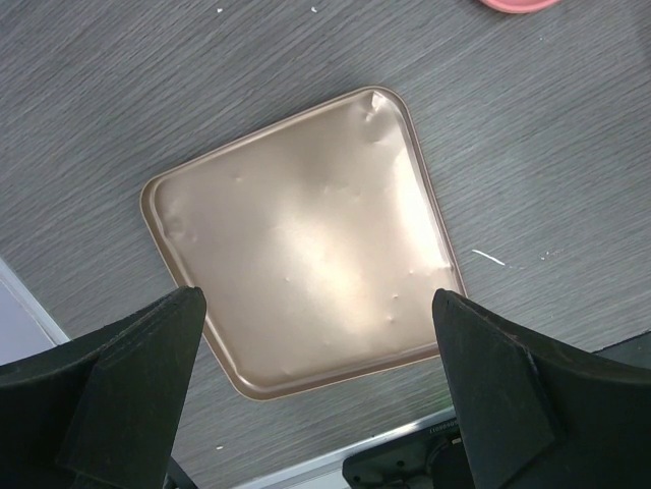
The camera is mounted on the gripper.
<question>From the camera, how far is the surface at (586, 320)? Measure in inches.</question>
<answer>Approximately 10.7 in</answer>
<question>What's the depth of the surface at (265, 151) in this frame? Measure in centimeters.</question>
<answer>Approximately 25.6 cm</answer>
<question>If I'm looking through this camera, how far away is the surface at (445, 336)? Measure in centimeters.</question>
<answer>Approximately 13.6 cm</answer>
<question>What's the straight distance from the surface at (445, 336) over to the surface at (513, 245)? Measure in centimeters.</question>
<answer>Approximately 15.2 cm</answer>
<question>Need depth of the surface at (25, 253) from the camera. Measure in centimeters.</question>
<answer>Approximately 30.0 cm</answer>
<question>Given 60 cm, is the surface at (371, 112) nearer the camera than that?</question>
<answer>Yes</answer>
